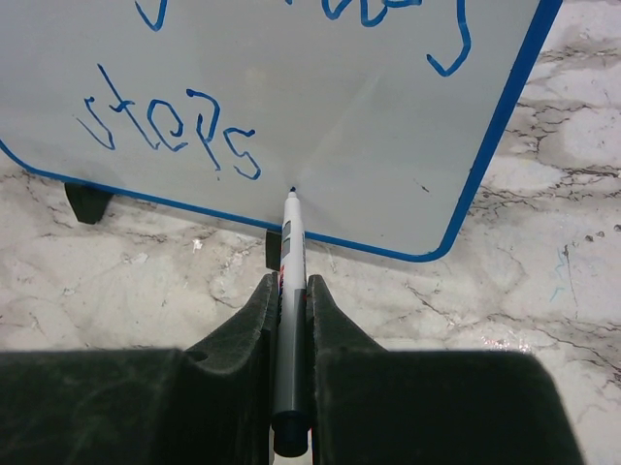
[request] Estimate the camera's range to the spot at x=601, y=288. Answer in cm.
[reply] 22 cm
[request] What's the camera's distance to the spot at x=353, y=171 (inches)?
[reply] 7 in
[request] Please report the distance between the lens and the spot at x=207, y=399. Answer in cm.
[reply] 5 cm
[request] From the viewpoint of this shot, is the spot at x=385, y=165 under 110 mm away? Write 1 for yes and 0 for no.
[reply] 0
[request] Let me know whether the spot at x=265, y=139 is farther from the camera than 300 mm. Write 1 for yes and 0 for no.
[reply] 0
